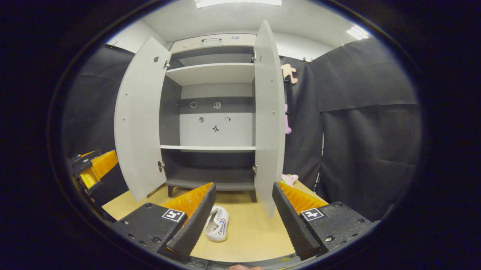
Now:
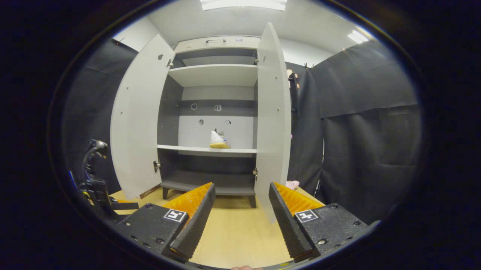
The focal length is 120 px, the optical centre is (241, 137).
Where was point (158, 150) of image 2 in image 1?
[161, 150]
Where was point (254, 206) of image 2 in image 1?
[255, 200]
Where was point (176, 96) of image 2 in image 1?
[175, 95]
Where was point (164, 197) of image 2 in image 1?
[169, 194]
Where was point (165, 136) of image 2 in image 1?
[167, 135]
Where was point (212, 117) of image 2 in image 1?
[212, 115]
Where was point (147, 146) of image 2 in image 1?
[150, 147]
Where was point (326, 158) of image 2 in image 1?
[325, 151]
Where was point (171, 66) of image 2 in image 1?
[168, 67]
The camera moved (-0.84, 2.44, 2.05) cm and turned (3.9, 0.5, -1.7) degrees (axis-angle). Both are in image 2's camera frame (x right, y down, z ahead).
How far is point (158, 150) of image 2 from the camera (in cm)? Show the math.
Same point in image 1: (161, 150)
Lens distortion: too large to triangulate
Estimated depth ≈ 48.1 cm
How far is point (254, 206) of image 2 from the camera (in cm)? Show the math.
Same point in image 1: (255, 200)
Lens distortion: too large to triangulate
Estimated depth ≈ 49.3 cm
